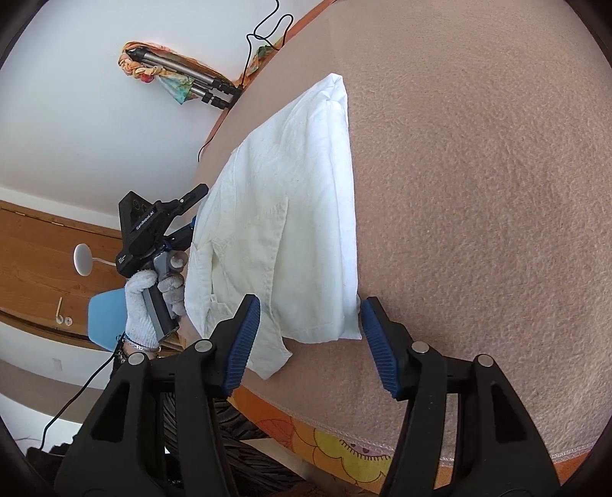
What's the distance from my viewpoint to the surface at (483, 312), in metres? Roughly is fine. 0.07 m.
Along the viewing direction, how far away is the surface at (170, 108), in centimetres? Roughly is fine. 51 cm.
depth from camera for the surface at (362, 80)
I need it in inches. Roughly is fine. 6 in.
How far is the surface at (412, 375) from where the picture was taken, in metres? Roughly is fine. 0.06 m.
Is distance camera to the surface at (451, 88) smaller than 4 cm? No.
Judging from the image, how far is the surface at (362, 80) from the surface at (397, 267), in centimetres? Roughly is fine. 14 cm.
